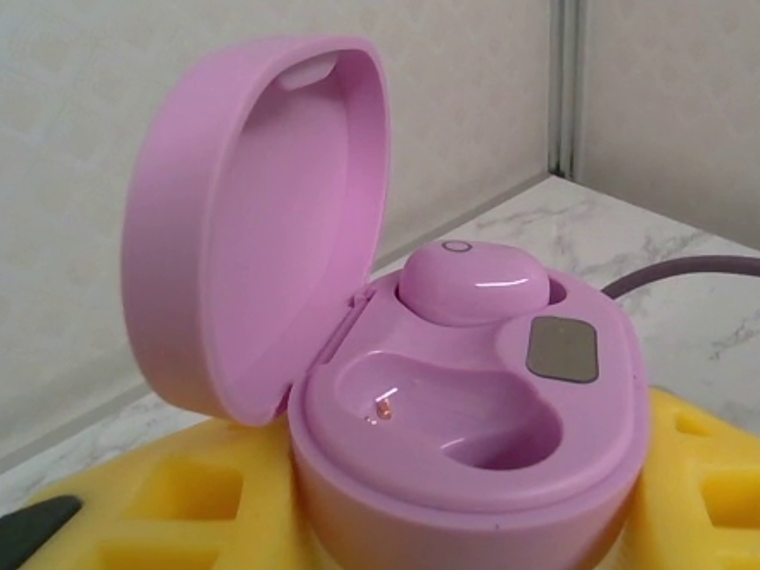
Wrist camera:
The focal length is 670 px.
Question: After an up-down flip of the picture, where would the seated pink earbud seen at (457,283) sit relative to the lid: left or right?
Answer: right

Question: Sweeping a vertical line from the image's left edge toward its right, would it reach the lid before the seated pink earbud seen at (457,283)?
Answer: yes

